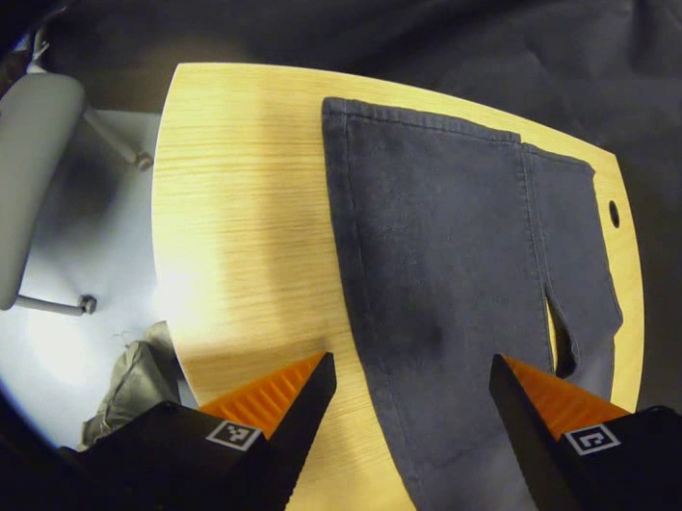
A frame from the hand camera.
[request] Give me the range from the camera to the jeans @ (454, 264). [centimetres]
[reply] Roughly 23.0 cm.
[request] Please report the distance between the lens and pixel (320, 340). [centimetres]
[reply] It's roughly 18.4 cm from the lens.
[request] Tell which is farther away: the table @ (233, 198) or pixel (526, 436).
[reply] Farther: the table @ (233, 198)
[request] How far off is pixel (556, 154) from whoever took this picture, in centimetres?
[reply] Looks like 33.2 cm.
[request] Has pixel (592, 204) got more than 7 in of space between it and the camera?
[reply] Yep
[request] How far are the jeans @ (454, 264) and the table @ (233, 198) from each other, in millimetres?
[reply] About 169 mm.
